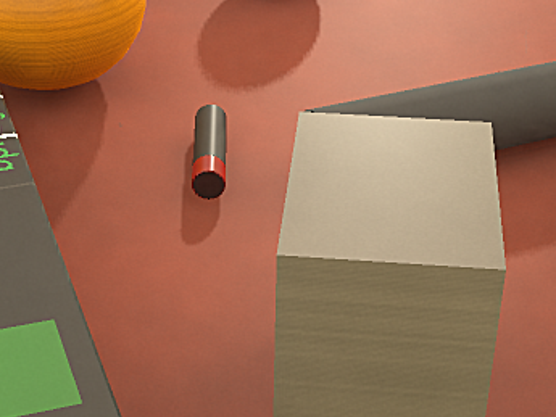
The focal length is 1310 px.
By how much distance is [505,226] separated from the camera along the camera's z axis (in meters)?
0.396

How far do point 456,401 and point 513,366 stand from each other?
64 mm

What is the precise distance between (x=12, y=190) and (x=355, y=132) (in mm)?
100

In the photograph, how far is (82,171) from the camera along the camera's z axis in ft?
1.375

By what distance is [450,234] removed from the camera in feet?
0.888

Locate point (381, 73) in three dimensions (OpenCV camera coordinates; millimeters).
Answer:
(38, -50, 483)

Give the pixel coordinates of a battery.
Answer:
[210,152]

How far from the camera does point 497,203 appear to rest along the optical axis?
0.281 meters

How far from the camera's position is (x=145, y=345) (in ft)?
1.127

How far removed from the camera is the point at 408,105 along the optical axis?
16.07 inches

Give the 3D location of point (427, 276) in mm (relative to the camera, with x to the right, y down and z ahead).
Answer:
(30, 14, 262)

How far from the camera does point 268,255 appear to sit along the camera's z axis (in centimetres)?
38.0

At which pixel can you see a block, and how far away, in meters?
(385, 309), 0.268 meters

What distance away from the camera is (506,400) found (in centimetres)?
32.8
